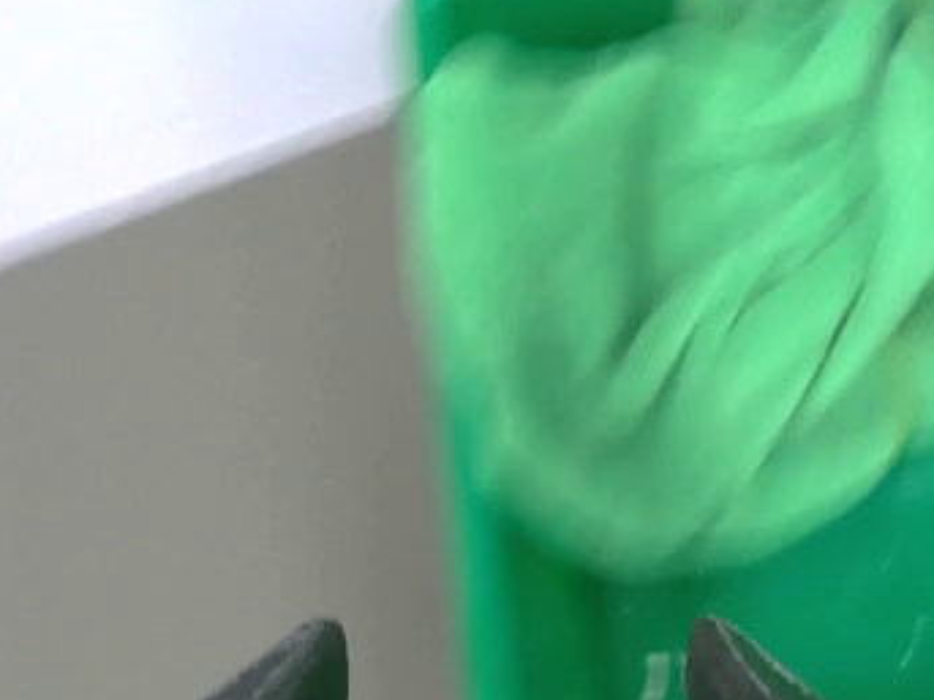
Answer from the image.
With respect to the gripper tips, the lateral displacement of the bright green towel at (815, 243) is 2.7 in right.
Along where the gripper points, the separation between its tips and the bright green towel at (815, 243) is 5.0 in.
